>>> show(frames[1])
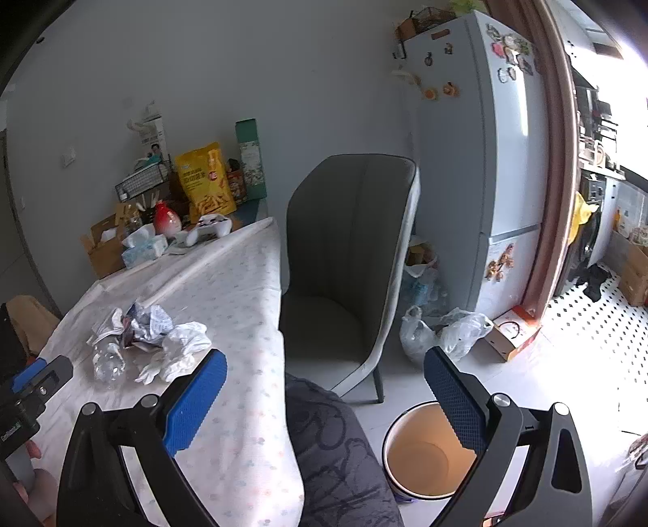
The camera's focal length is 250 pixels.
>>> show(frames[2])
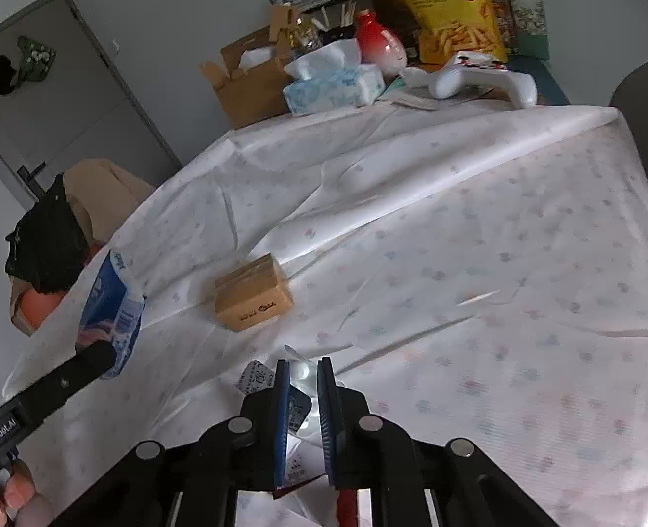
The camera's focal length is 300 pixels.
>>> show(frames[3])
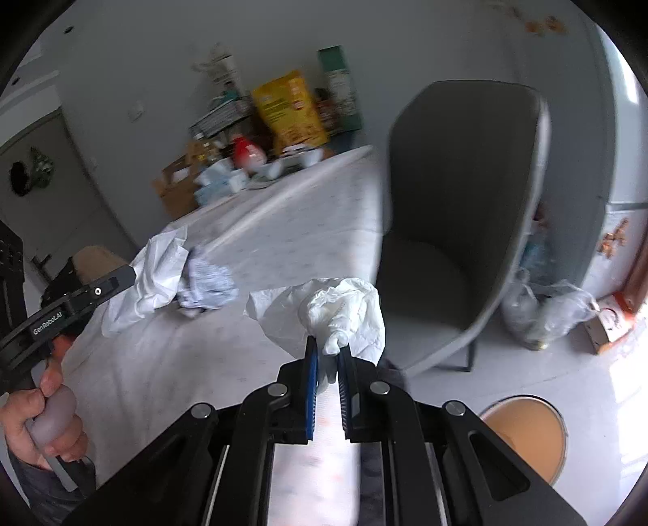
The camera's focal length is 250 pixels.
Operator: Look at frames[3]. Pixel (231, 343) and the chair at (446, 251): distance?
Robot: 23.3 in
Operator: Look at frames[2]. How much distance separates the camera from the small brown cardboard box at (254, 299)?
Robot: 7.0 in
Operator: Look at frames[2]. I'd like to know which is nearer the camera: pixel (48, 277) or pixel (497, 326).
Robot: pixel (497, 326)
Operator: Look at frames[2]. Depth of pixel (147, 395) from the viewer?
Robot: 7.2 in
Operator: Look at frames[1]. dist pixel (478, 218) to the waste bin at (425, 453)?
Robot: 32.0 in
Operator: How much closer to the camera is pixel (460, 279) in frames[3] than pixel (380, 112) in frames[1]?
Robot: 15.6 in
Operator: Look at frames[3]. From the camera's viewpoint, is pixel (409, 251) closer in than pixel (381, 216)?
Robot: nope
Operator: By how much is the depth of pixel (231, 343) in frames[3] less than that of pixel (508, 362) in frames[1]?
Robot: 26.1 in
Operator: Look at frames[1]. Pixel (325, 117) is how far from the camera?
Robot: 36.6 in
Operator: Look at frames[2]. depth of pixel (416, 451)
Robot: 2.7 in
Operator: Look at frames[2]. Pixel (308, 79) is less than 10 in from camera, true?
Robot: nope
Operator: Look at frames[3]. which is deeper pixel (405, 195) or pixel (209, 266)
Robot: pixel (405, 195)
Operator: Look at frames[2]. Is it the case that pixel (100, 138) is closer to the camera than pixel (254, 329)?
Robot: nope
